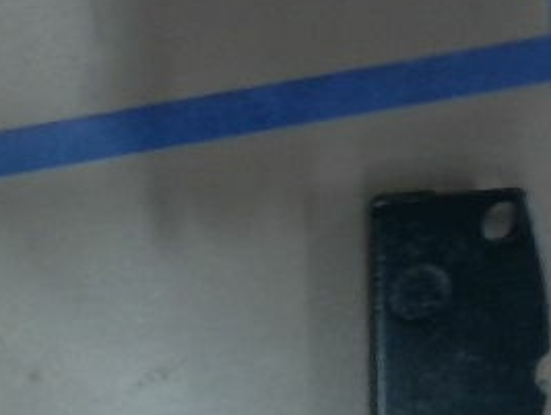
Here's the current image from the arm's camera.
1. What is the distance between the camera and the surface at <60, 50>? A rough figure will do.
20 cm
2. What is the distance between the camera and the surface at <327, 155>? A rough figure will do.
22 cm
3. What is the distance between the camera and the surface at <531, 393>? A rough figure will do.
23 cm
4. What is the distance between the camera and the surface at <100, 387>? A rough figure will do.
22 cm
